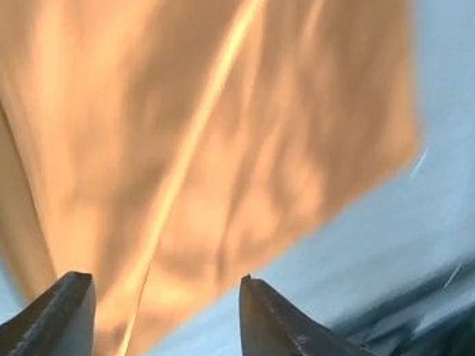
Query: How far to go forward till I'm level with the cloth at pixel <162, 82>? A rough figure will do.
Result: 98 millimeters
